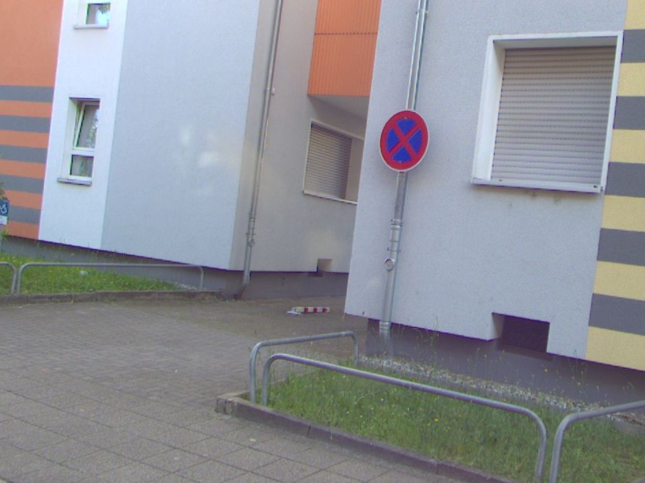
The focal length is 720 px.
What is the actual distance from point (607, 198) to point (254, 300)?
7935mm

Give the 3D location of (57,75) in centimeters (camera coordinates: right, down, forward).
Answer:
(-492, -301, 1443)

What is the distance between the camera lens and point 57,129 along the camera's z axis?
1439 centimetres

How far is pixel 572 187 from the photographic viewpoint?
6526mm

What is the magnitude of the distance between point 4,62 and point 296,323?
8.79 metres

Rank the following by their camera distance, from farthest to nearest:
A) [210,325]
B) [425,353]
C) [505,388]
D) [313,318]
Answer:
[313,318] > [210,325] > [425,353] > [505,388]

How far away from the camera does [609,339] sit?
5967 millimetres

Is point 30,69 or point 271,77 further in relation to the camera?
point 30,69

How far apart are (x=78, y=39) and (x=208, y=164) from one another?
3955mm

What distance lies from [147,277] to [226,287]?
173cm

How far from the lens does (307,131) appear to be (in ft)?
44.4

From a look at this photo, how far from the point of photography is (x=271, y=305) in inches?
496

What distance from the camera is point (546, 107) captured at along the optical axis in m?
6.73

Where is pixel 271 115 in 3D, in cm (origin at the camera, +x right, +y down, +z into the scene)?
(-84, -207, 1261)

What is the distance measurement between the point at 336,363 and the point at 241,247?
494 cm

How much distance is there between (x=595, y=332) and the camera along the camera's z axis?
604cm

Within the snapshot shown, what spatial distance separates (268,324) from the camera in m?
10.2

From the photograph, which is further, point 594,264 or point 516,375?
point 516,375

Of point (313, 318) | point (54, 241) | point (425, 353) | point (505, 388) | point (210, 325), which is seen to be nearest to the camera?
point (505, 388)

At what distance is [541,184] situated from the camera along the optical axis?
671 cm

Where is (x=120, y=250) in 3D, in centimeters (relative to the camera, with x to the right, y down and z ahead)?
(-354, 16, 1343)

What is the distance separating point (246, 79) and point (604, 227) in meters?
7.45
